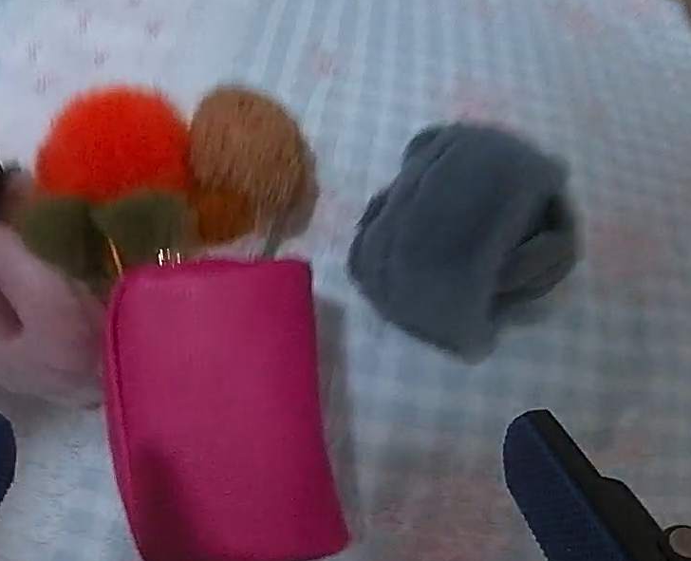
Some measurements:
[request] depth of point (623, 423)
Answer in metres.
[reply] 0.25 m
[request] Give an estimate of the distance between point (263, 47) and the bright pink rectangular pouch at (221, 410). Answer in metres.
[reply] 0.24 m
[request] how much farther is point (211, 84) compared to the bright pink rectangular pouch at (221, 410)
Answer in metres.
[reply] 0.14 m
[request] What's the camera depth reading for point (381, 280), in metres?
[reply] 0.23 m
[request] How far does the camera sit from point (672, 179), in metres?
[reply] 0.32 m
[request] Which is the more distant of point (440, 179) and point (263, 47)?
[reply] point (263, 47)
